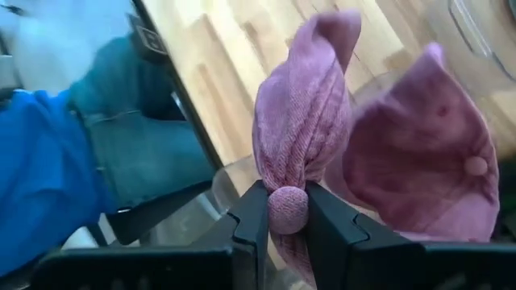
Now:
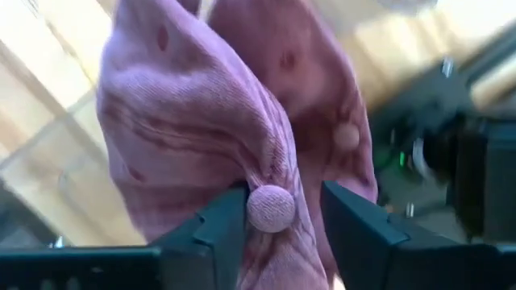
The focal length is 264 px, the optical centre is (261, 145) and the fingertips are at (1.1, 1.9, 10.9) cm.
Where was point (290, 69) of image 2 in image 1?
[442, 116]
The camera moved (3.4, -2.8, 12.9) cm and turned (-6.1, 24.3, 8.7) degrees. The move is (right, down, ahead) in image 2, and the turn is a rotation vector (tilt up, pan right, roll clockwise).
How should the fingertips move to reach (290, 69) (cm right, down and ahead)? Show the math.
Same point in image 1: (442, 116)
Lens distortion: small, but there's too little parallax to triangulate reliably
Estimated depth ≈ 13.0 cm
Right of the camera = (x - centre x) × depth / focal length = (290 - 261) × 13.0 / 264 = 1.4 cm
Down from the camera = (y - centre y) × depth / focal length = (69 - 145) × 13.0 / 264 = -3.7 cm
Offset = (right, down, depth) - fingertips = (1.4, -3.7, 13.0) - (1.1, 1.9, 10.9) = (0.3, -5.6, 2.1) cm
Is that point where the fingertips would close? no
